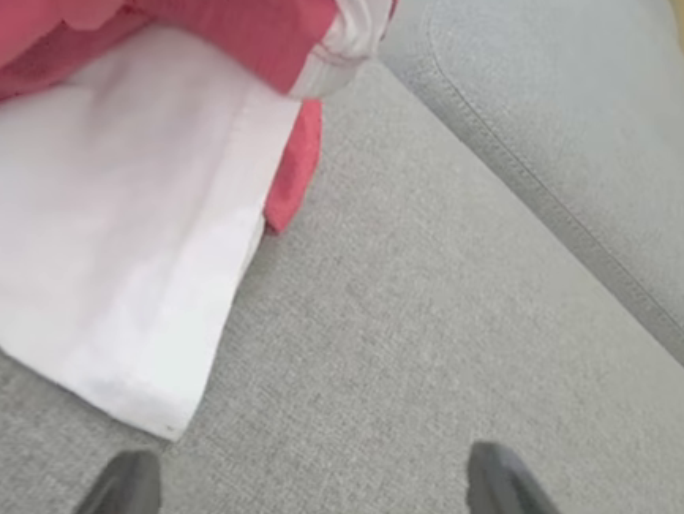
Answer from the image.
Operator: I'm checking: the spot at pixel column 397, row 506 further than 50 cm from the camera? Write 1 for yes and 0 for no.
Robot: 0
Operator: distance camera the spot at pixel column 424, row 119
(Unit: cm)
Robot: Maybe 40.0 cm.
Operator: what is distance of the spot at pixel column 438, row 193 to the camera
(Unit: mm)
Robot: Estimated at 346 mm.
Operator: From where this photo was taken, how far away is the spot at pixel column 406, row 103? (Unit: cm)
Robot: It's about 39.9 cm away.
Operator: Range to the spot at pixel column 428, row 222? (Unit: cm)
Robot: That's 31.7 cm.
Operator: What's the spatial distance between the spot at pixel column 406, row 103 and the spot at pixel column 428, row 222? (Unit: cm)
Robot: roughly 10.2 cm
